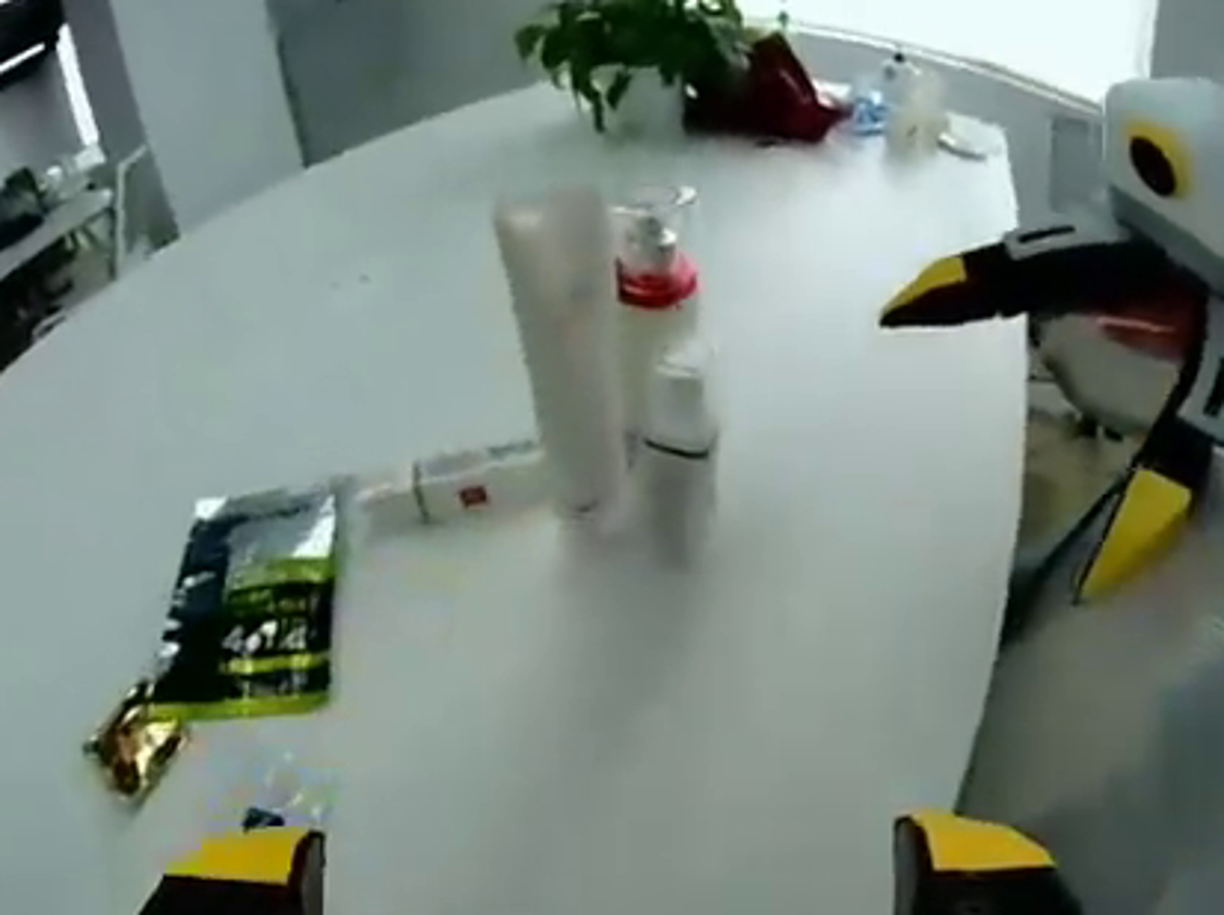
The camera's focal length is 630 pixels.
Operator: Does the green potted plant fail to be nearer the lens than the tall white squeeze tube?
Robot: Yes
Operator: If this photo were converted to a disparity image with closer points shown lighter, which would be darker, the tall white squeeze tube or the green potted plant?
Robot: The green potted plant
